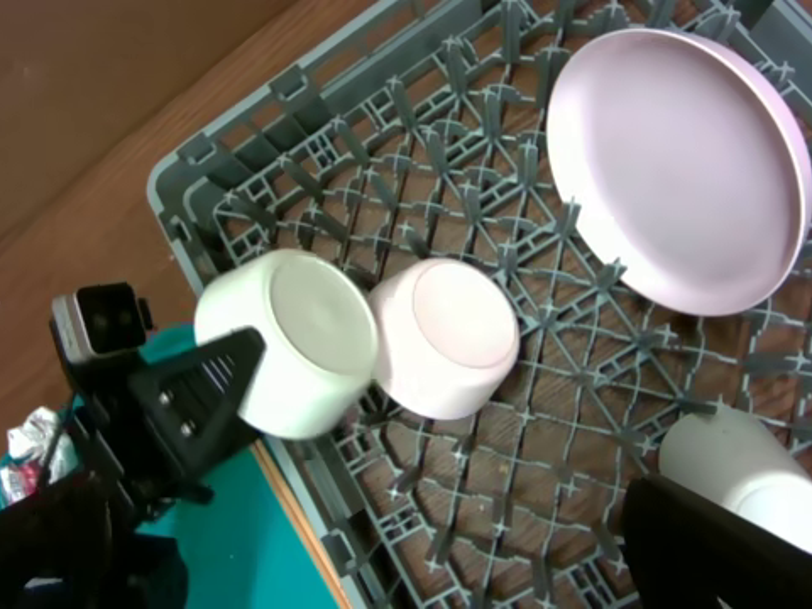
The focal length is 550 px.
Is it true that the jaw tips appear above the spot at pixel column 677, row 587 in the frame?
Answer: yes
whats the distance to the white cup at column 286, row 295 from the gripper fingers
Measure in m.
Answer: ~0.228 m
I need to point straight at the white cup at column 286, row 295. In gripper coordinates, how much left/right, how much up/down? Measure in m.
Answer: 0.047 m left, 0.056 m down
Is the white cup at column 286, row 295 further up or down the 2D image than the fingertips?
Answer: up
